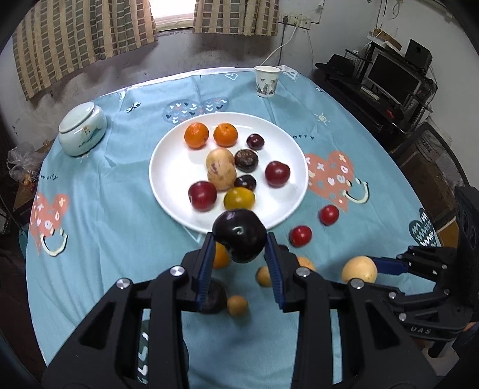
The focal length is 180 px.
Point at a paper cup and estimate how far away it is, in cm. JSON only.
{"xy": [266, 74], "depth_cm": 41.0}
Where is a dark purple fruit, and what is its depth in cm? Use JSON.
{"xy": [247, 181], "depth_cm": 26.5}
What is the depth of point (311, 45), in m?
0.919
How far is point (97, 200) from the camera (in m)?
0.251
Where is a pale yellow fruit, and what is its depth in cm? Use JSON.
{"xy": [361, 266], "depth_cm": 13.7}
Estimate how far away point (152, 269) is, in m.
0.208
